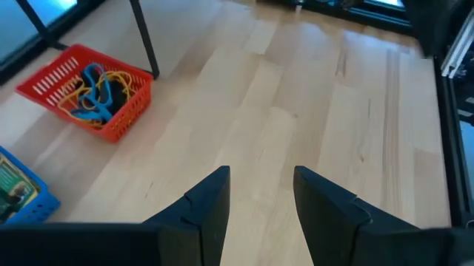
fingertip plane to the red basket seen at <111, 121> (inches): 7.8
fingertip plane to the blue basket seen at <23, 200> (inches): 5.0
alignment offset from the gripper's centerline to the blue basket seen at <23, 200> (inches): left by 9.9; down by 4.1
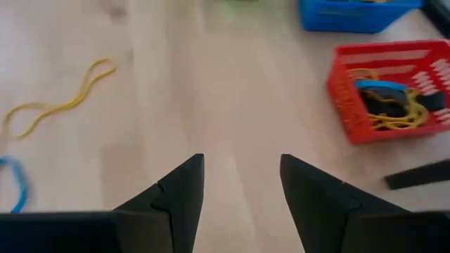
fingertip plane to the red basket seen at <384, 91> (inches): 6.0
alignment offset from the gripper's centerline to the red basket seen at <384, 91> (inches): right by 6.5; up by 0.1
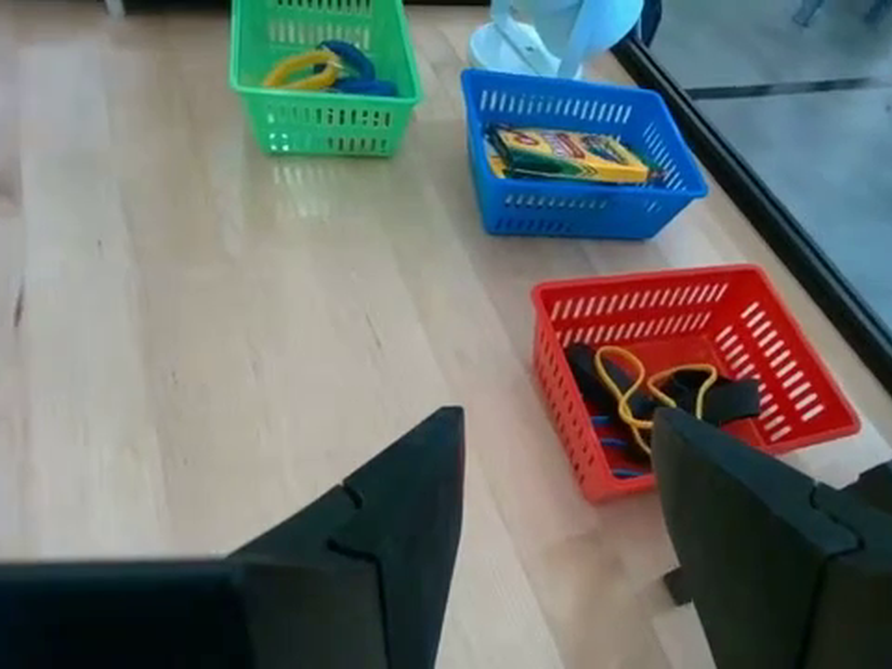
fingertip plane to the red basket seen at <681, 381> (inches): 8.5
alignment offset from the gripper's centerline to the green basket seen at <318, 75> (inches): left by 5.9; up by 3.0
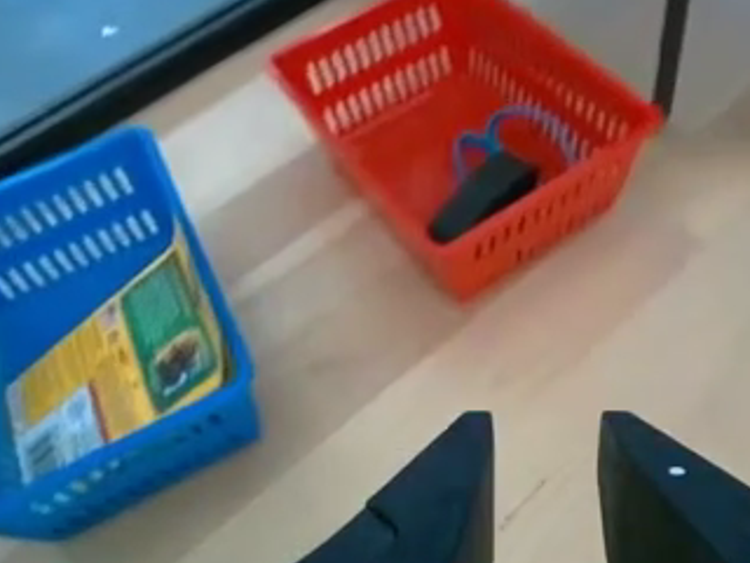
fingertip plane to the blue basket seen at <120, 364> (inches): 6.7
